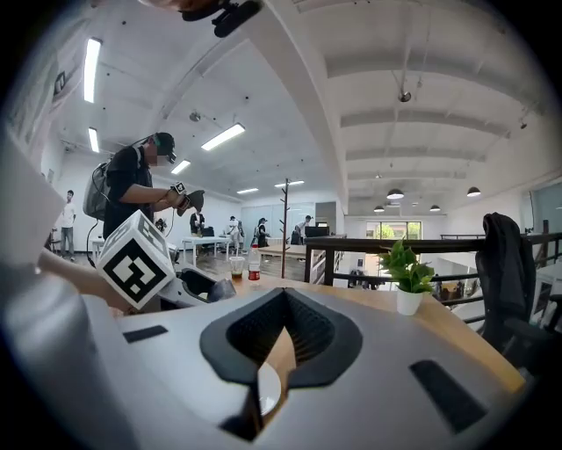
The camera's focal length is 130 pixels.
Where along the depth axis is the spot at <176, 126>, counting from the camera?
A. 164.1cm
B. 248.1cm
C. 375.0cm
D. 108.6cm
B
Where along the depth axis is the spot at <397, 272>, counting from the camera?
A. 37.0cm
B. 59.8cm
A
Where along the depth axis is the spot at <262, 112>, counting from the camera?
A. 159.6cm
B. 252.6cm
B
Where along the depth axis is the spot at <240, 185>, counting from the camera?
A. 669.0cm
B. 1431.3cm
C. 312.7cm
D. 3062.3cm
A
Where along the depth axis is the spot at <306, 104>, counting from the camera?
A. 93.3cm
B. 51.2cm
A
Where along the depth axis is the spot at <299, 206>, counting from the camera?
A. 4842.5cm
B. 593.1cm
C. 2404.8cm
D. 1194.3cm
B
